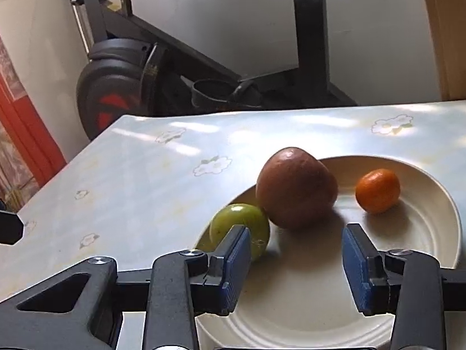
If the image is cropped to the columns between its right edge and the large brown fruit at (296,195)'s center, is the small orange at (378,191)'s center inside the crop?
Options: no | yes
yes

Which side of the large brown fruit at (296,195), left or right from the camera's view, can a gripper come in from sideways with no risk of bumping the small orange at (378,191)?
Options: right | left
left

